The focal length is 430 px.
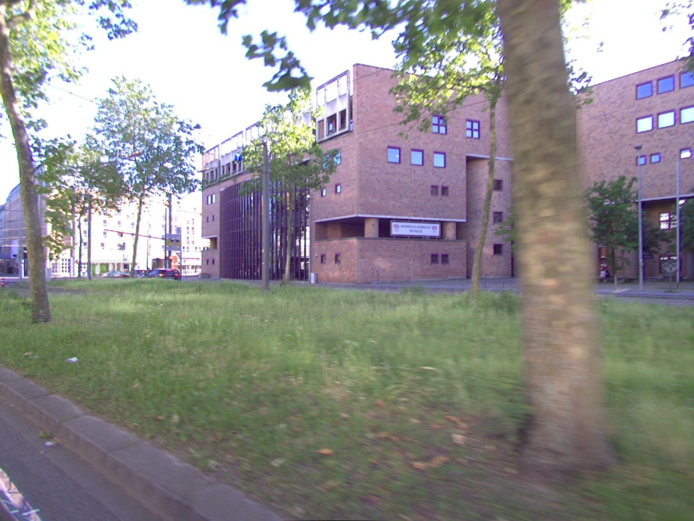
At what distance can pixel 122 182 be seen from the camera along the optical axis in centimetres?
3149

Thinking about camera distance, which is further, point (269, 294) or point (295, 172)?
point (295, 172)

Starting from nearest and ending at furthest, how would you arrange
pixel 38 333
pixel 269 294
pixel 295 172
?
pixel 38 333 → pixel 269 294 → pixel 295 172

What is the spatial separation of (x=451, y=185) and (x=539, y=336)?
3803 centimetres

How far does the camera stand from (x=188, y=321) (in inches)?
316

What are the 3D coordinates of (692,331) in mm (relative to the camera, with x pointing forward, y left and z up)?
(8349, -6560, -1317)

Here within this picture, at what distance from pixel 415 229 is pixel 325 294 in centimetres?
2650

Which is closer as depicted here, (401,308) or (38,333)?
(38,333)

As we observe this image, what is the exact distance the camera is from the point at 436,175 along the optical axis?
43.0 m

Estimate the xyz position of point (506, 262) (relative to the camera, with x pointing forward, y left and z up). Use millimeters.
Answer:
(46108, -16830, -147)

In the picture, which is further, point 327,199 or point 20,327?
point 327,199

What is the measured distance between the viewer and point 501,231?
37.0 m

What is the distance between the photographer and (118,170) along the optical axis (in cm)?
3190

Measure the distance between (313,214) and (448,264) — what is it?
48.2ft

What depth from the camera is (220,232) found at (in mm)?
59399

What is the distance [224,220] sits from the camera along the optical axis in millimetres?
55892

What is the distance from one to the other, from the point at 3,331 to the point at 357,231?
40.1 m

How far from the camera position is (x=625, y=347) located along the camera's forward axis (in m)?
7.25

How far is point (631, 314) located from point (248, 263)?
43709 millimetres

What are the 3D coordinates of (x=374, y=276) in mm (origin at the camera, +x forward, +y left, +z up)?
(40219, -2521, -1413)

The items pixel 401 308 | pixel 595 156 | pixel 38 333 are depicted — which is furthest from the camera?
pixel 595 156

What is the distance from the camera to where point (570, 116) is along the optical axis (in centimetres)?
238

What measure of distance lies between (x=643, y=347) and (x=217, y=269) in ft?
205
